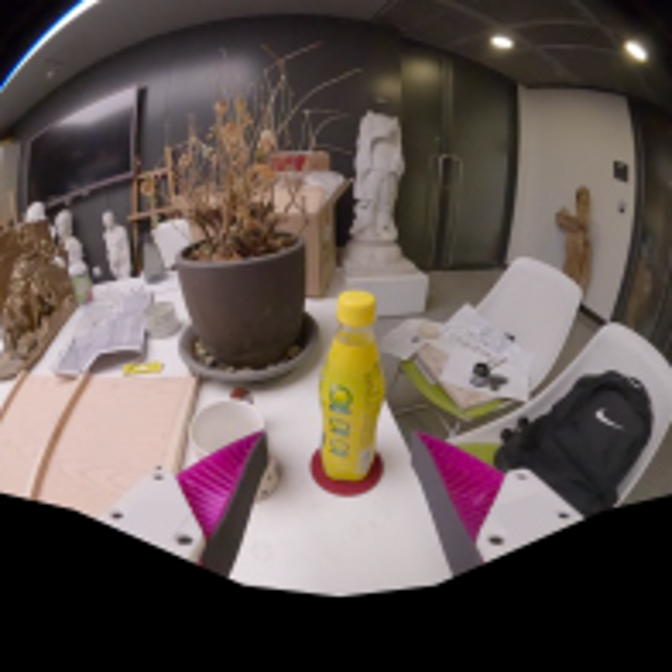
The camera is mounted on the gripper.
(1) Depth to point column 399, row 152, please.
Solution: Roughly 187.1 centimetres.
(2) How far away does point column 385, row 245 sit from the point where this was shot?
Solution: Roughly 221.7 centimetres.
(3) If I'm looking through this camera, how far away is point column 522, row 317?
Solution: Roughly 102.0 centimetres.
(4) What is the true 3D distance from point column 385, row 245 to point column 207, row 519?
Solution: Roughly 230.8 centimetres.
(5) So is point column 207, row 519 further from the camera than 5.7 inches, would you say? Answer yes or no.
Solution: No.
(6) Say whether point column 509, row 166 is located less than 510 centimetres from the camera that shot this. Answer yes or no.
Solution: Yes.
